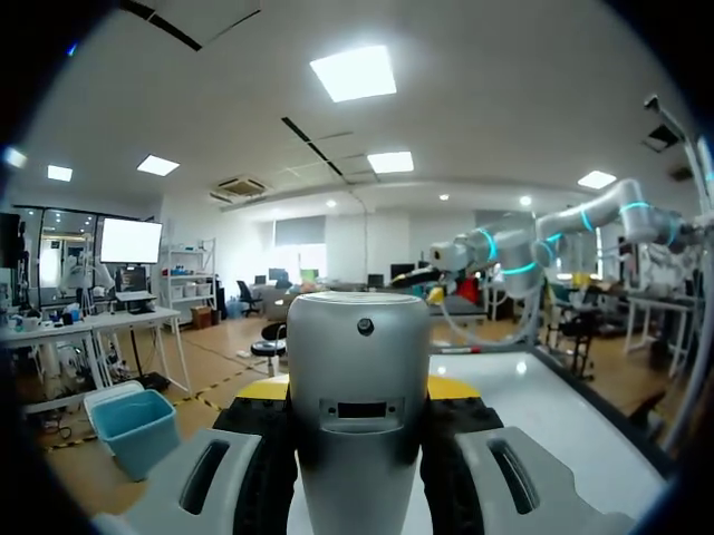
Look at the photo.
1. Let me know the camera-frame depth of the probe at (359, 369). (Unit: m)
That's 0.068 metres.
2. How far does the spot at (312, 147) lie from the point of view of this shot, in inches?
Roughly 105.4 inches.
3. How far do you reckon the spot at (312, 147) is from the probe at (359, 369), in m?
About 3.167 metres, straight-line.
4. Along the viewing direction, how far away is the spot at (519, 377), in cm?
Estimated at 47.6 centimetres.
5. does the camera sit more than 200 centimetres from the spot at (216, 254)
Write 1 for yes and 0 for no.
1
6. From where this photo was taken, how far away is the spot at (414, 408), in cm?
Close to 7.1 centimetres.
